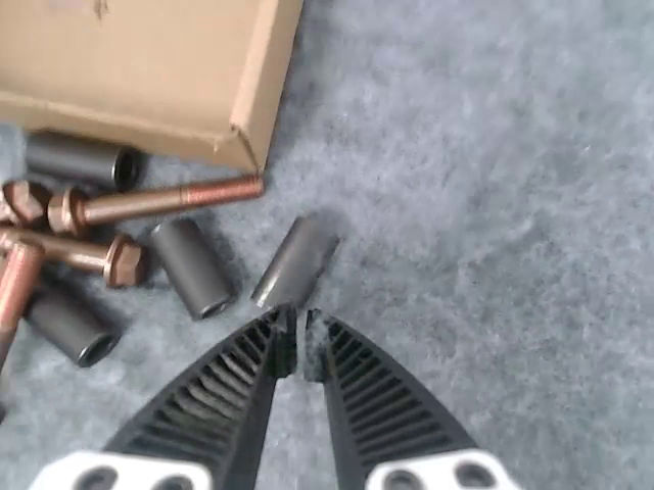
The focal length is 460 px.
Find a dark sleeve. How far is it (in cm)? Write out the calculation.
Location: (297, 261)
Endpoints: (276, 253), (318, 277)
Apparent size = √((318 - 276)² + (277 - 253)²) = 48 px
Physical size ≈ 1.7 cm
Distance from the camera = focal length × physical size / apparent size = 460 × 1.7 / 48 = 16.3 cm
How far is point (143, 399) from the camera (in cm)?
16.4
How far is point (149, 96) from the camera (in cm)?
18.9
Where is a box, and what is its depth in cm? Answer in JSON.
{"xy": [268, 71], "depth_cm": 15.1}
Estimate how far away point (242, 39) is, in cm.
19.4
